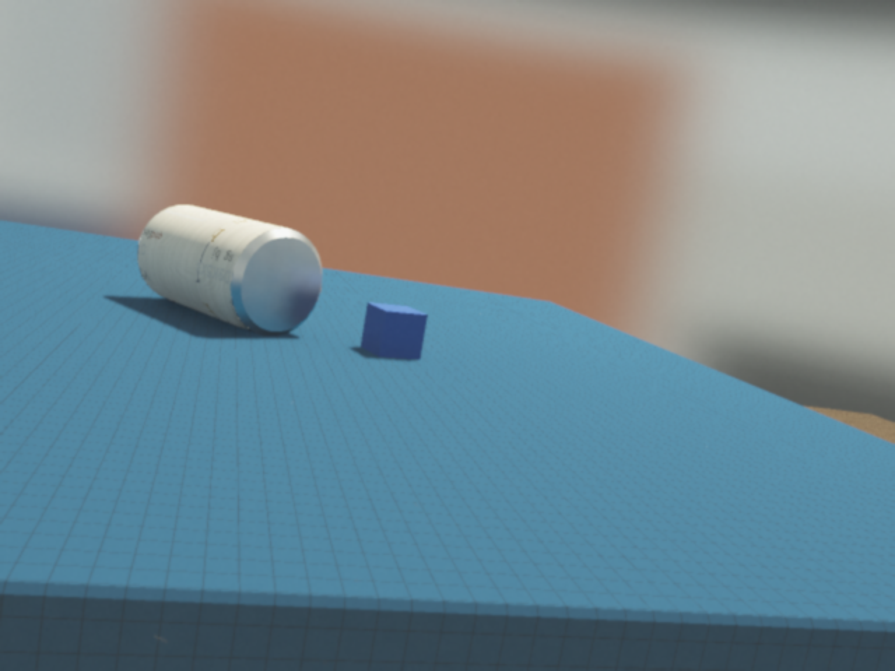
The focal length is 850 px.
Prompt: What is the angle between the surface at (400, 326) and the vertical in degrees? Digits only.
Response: 0

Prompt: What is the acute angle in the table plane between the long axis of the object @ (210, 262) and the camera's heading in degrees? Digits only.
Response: 48

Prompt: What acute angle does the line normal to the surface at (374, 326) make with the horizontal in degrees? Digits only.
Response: 0

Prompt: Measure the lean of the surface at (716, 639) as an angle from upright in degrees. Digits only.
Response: 0

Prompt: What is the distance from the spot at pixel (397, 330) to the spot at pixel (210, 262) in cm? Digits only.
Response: 11.8

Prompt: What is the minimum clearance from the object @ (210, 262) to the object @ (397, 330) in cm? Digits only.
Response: 3.0

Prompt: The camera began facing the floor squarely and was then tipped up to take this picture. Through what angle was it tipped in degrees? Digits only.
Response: 82

